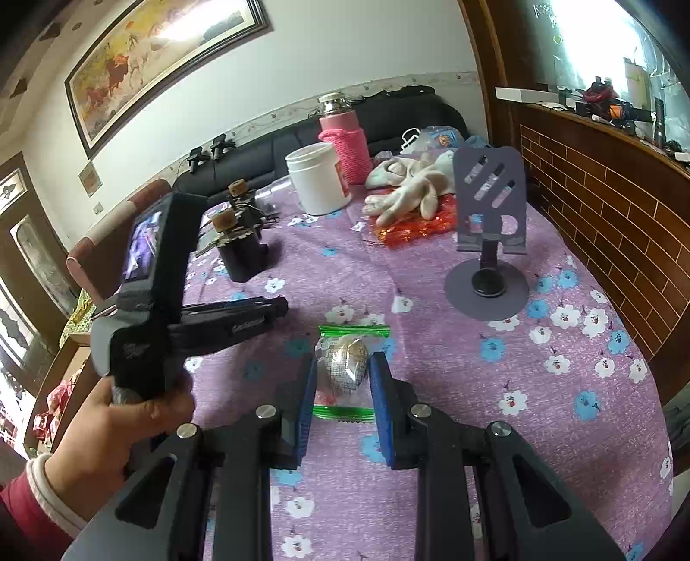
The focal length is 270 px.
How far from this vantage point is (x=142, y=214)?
0.516 feet

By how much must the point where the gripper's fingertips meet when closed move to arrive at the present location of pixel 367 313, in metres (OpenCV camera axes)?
(0.020, -0.016, 0.106)

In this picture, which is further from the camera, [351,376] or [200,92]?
[200,92]

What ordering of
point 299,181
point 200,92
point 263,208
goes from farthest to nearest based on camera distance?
point 200,92, point 263,208, point 299,181

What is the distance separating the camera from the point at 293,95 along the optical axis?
1256 millimetres

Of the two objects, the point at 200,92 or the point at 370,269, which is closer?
the point at 370,269

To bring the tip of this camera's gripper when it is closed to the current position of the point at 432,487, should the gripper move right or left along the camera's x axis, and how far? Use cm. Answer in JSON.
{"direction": "right", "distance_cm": 2.0}

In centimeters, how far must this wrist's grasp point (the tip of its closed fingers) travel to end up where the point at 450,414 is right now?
8.2

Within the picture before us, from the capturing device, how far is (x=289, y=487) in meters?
0.140

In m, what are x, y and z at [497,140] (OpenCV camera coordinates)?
(0.854, -0.829, 1.116)

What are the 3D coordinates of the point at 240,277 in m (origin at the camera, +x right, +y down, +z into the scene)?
(-0.135, -0.017, 0.331)

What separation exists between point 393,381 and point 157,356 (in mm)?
120

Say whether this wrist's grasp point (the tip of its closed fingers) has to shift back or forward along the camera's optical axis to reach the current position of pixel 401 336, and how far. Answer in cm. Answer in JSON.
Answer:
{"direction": "forward", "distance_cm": 6.0}

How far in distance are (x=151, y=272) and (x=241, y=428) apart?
0.104 meters

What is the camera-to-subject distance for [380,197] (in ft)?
1.155

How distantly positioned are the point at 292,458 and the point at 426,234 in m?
0.268

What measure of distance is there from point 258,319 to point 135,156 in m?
2.270

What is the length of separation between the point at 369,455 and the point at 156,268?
17.1 centimetres

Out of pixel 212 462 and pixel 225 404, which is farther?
pixel 225 404

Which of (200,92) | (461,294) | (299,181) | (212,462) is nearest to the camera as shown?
(212,462)

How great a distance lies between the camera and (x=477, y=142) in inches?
43.14

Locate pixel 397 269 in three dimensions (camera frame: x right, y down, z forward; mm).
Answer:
(55, -21, 265)

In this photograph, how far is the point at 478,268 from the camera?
23.8cm

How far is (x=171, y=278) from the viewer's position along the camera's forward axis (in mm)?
128

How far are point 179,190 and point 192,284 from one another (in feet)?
4.802

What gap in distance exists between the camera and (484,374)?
161mm

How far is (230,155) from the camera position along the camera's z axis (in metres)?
1.346
